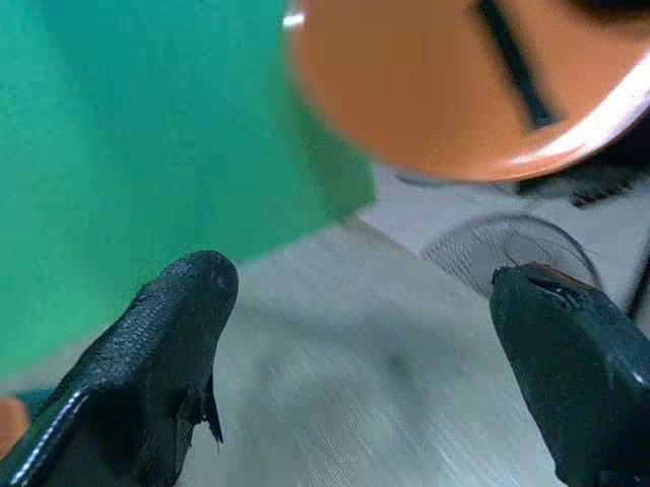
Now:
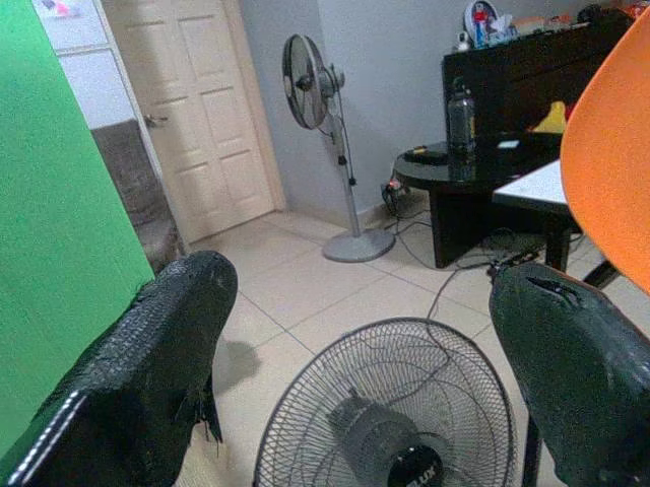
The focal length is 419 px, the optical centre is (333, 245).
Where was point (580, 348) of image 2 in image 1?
on the gripper
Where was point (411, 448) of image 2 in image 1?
hidden
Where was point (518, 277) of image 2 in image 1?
on the gripper
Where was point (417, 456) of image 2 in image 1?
hidden
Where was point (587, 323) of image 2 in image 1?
on the gripper
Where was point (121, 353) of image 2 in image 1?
on the gripper
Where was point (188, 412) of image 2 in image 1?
on the gripper
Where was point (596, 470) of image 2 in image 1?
on the gripper
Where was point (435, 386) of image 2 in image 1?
hidden
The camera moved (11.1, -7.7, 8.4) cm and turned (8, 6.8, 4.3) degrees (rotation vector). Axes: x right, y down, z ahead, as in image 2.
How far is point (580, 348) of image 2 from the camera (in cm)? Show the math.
Match in image 1: it moves with the camera, so can't triangulate
Estimated depth ≈ 6.9 cm
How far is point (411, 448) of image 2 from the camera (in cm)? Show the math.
Match in image 1: hidden, so can't triangulate
Estimated depth ≈ 62.4 cm
